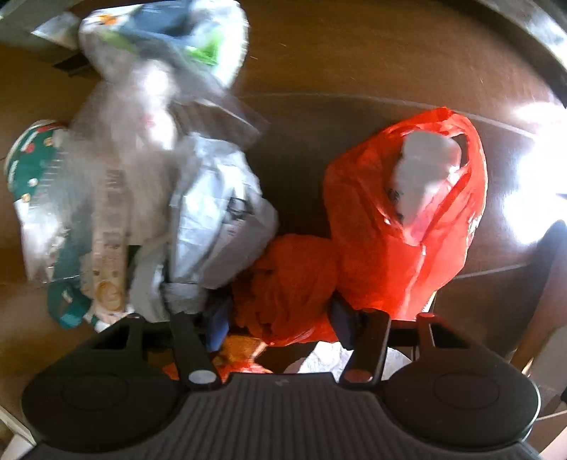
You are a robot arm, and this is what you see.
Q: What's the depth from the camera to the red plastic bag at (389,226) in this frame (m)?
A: 0.13 m
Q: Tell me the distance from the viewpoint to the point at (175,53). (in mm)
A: 105 mm
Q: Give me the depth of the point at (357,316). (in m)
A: 0.10 m
